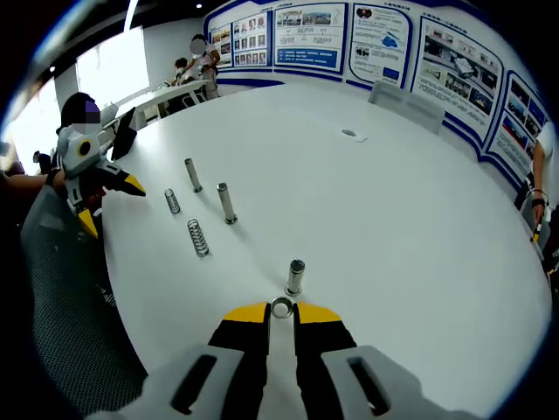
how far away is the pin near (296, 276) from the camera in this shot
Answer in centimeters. Its depth is about 14.0 centimeters.
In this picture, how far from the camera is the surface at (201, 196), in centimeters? 26.9 centimeters from the camera.
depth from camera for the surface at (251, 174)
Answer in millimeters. The camera is 304 millimeters from the surface at (251, 174).
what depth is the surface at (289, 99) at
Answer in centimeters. Around 66.6 centimeters.
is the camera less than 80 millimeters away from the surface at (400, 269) no
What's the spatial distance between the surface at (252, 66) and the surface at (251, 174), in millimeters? Looks like 3330 millimeters.
